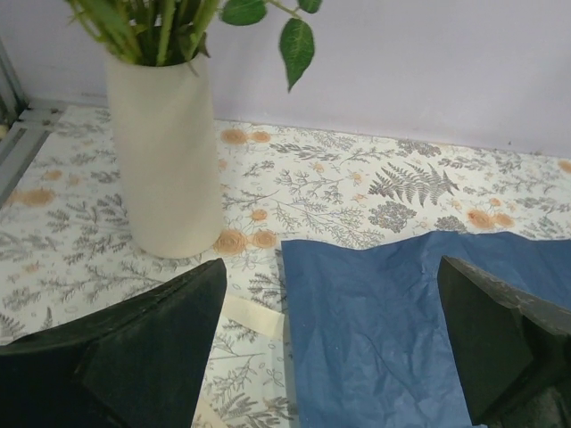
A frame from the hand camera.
> What gripper opening do I need for the off-white vase? Reply in plain English.
My estimate is 8.2 cm.
> Please identify which of the off-white vase and the cream ribbon strip near x=246, y=312 is nearest the camera. Reply in plain English.
The off-white vase is nearer the lens.
